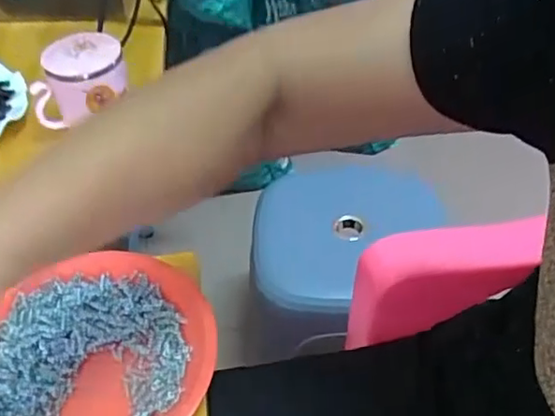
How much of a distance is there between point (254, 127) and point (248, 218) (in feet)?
2.501

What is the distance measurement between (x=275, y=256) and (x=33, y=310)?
0.445 metres

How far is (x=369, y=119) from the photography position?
1.118ft

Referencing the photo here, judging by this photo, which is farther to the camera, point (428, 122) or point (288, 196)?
point (288, 196)

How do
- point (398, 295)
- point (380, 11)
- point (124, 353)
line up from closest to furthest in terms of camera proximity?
point (380, 11) → point (124, 353) → point (398, 295)

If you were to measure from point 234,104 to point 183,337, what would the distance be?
196 millimetres

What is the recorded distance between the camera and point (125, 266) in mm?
481

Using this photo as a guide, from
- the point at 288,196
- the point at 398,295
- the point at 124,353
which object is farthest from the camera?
the point at 288,196

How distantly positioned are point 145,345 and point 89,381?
4.9 centimetres

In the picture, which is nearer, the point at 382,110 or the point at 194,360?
the point at 382,110

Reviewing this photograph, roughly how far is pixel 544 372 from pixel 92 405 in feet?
0.976

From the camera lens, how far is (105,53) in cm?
61.5

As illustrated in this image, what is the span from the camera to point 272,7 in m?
1.196

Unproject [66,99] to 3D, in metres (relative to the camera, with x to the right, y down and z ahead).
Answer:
(-0.214, -0.109, 0.614)

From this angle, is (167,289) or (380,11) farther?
(167,289)

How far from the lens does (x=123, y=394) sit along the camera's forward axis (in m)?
0.422

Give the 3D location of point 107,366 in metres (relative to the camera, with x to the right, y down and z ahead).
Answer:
(-0.129, 0.120, 0.440)

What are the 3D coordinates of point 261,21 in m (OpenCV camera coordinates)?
(-0.034, -0.377, 1.263)

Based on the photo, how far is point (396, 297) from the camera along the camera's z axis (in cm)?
49.4

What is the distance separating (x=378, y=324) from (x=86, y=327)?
0.792 feet

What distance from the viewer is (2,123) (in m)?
0.646

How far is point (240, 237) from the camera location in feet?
3.733

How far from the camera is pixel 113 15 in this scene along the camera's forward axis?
2.907 ft
